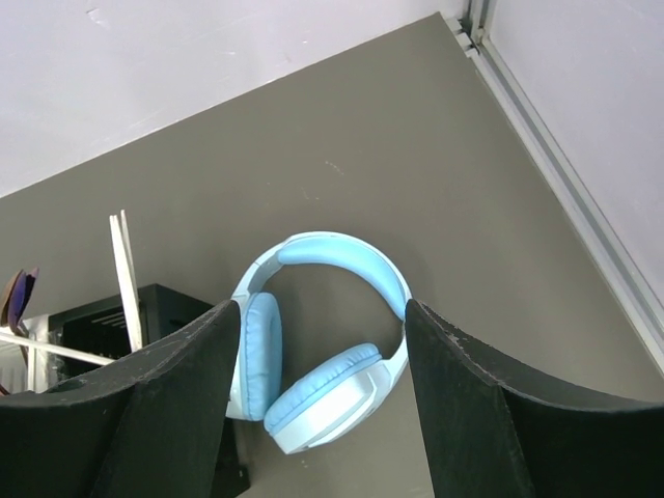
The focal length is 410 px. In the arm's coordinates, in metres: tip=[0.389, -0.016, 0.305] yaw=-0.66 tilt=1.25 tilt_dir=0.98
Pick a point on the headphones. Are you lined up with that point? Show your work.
Headphones: at (342, 391)
Where the gripper would land if lowered vertically: (375, 365)
Error right in the image ≈ -0.026 m
Error up in the image ≈ -0.022 m
Image right, in the arm's axes = (cos(yaw), sin(yaw)) = (cos(-0.66), sin(-0.66)) = (0.790, -0.613)
Image up, in the arm's axes = (-sin(yaw), cos(yaw)) = (0.613, 0.790)
Move = error right * image right + error up * image up = -0.026 * (0.790, -0.613) + (-0.022) * (0.613, 0.790) = (-0.034, -0.001) m
Target = tip + move = (0.389, -0.016) + (-0.034, -0.001) = (0.355, -0.017) m
Length of the move = sqrt((-0.034)^2 + (-0.001)^2) = 0.034 m
Lined up (within 0.02 m)? 0.034 >= 0.02, so no
